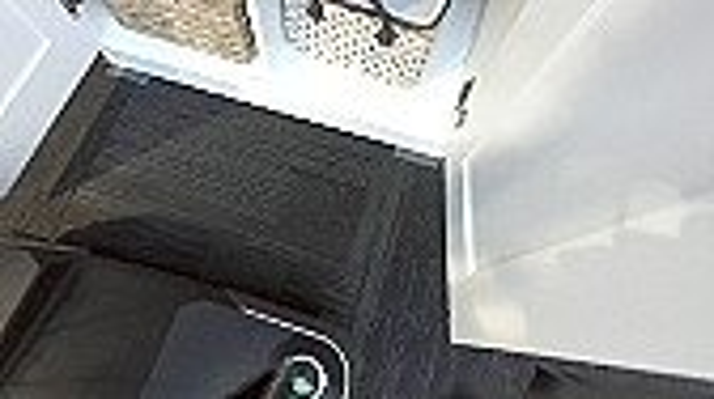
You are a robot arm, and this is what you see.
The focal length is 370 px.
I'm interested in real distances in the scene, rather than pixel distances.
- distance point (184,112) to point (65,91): 0.23 m
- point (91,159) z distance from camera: 0.79 m
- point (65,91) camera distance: 0.75 m
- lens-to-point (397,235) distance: 0.77 m
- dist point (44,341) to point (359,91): 0.65 m
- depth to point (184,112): 0.83 m
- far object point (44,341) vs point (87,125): point (87,125)
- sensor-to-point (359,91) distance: 0.76 m
